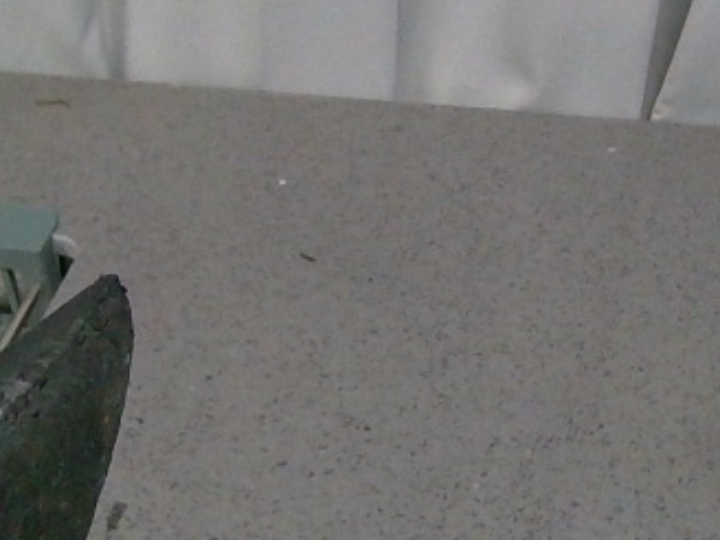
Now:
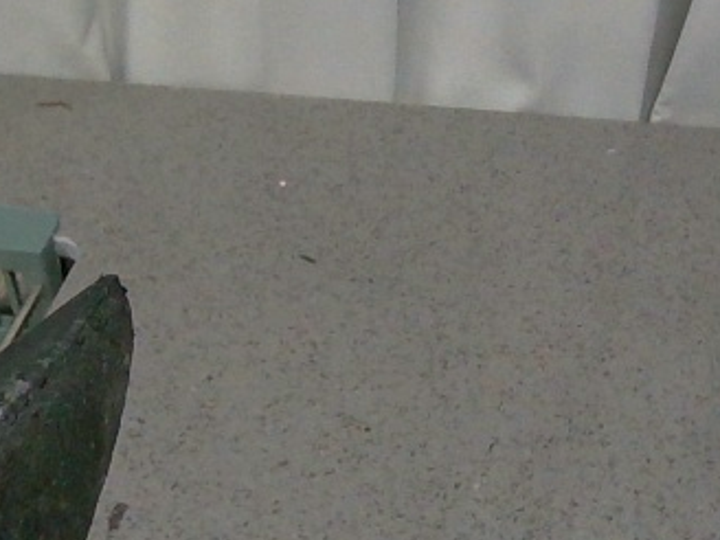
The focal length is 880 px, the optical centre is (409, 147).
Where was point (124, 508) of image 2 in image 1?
[122, 507]
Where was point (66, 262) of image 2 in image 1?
[65, 260]
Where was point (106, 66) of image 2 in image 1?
[105, 64]
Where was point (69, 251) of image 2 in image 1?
[68, 249]
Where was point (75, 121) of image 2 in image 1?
[74, 120]
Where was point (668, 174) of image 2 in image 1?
[668, 173]
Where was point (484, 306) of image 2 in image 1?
[484, 305]
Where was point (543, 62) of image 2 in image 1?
[543, 61]
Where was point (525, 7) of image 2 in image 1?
[526, 6]
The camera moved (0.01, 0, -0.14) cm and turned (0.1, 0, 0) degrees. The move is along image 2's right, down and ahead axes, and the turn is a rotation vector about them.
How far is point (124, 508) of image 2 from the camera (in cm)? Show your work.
Same point in image 1: (122, 507)
Lens distortion: small
Corrected for the turn = (122, 507) rotated by (-0.1, 0, 0) degrees = (122, 509)
Disparity in x = 122 - 124 = -2 px, too small to triangulate
Depth ≈ 37.3 cm
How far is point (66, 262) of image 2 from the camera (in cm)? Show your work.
Same point in image 1: (65, 260)
Lens distortion: small
Corrected for the turn = (65, 260) rotated by (-0.1, 0, 0) degrees = (65, 262)
Disparity in x = 65 - 66 = -1 px, too small to triangulate
Depth ≈ 52.1 cm
